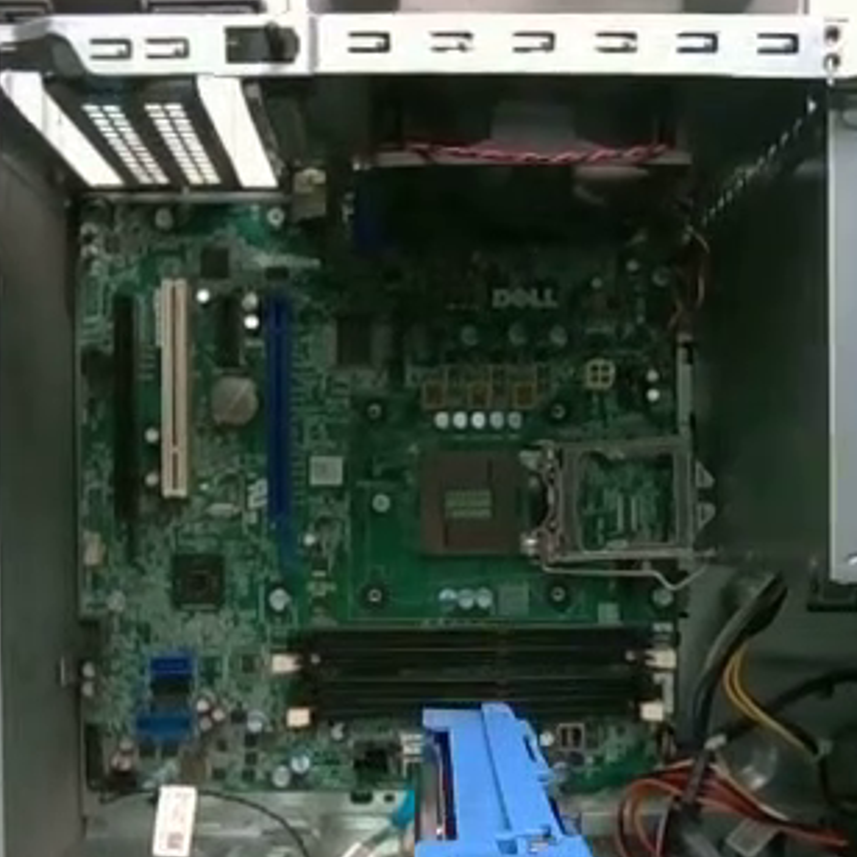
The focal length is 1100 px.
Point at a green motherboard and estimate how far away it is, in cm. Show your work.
Location: (390, 482)
Endpoints: (82, 496), (702, 496)
Apparent span = 702 - 82 = 620 px
Physical span ≈ 24.8 cm
Depth = focal length × physical span / apparent span = 1100 × 24.8 / 620 = 44.0 cm
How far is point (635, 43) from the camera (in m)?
0.29
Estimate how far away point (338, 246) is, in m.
0.45
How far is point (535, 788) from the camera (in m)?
0.20
